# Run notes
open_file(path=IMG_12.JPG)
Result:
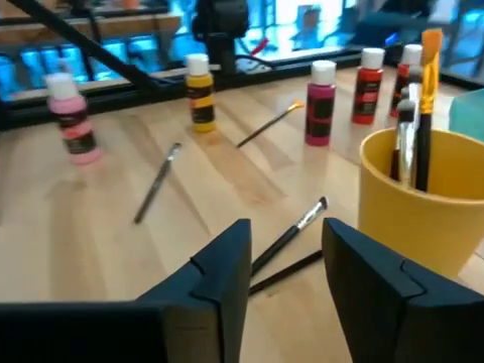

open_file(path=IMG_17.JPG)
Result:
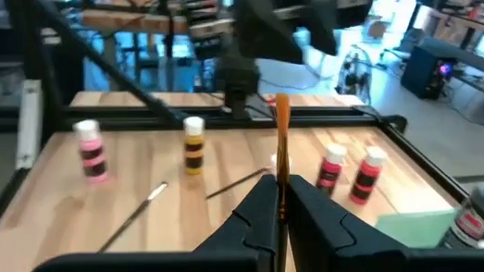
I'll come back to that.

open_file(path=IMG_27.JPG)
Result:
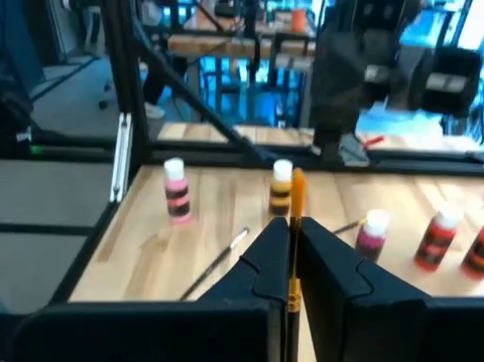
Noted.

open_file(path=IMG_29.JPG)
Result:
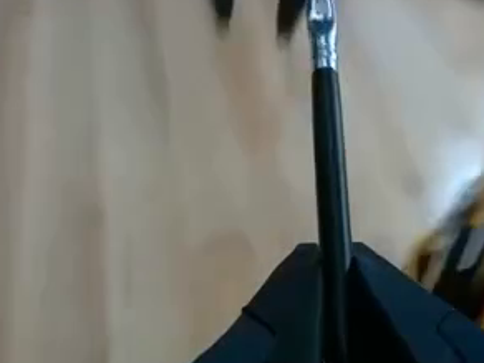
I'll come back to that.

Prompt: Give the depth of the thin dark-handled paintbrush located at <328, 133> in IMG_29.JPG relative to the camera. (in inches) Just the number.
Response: 4.2

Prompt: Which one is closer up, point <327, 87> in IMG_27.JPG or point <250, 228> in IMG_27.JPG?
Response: point <327, 87> in IMG_27.JPG

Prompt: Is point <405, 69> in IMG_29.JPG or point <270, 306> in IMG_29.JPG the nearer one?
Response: point <270, 306> in IMG_29.JPG

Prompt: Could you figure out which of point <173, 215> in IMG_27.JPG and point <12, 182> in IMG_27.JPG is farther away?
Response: point <12, 182> in IMG_27.JPG

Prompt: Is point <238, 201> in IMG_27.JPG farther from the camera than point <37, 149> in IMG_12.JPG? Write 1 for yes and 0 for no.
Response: 1

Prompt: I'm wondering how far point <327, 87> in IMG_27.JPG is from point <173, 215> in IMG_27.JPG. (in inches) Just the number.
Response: 12.5

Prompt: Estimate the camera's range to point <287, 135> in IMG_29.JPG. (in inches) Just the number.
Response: 15.2

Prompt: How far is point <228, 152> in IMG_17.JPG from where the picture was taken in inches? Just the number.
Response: 23.4

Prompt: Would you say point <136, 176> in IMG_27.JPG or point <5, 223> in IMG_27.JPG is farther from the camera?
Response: point <5, 223> in IMG_27.JPG

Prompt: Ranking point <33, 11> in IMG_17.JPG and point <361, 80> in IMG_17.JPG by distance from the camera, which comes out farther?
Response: point <361, 80> in IMG_17.JPG

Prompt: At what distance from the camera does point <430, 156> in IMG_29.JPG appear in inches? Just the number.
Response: 16.7

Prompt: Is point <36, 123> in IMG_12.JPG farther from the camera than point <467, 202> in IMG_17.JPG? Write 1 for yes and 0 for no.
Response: 1

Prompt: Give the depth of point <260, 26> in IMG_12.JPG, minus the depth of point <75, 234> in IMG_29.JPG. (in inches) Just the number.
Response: 175.6

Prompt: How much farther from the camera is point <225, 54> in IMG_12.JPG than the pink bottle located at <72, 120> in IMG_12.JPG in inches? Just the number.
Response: 8.3

